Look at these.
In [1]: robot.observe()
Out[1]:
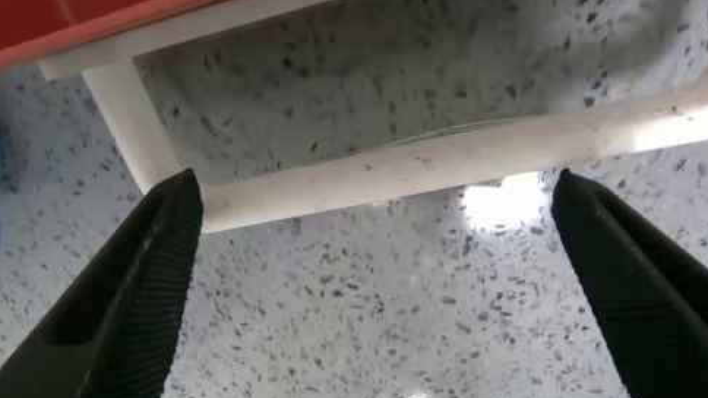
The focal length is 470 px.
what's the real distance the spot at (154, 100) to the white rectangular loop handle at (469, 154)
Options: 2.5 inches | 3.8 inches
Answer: 3.8 inches
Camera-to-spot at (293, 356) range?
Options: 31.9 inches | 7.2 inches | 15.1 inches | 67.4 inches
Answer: 7.2 inches
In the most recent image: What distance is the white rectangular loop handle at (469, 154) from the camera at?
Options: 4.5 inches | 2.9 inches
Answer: 4.5 inches
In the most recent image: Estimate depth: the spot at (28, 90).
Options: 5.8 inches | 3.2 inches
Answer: 5.8 inches
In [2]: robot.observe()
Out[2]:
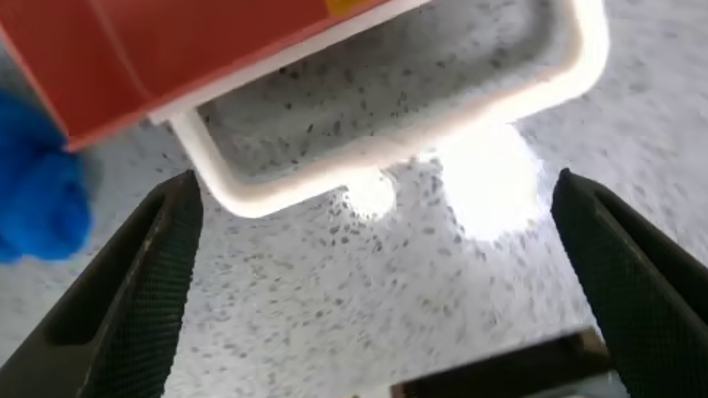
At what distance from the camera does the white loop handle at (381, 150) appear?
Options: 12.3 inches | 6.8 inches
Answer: 6.8 inches
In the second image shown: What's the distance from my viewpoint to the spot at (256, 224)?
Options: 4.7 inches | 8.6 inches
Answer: 8.6 inches
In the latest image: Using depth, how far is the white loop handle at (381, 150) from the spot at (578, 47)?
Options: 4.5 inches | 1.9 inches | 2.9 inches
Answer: 2.9 inches
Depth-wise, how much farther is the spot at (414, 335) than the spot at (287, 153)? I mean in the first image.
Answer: 1.0 inches
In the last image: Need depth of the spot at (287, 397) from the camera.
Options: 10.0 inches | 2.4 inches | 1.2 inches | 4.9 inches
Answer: 10.0 inches
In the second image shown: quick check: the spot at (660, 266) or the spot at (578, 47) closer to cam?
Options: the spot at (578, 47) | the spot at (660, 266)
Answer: the spot at (660, 266)
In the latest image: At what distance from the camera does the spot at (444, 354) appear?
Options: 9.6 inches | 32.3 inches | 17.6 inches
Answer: 9.6 inches
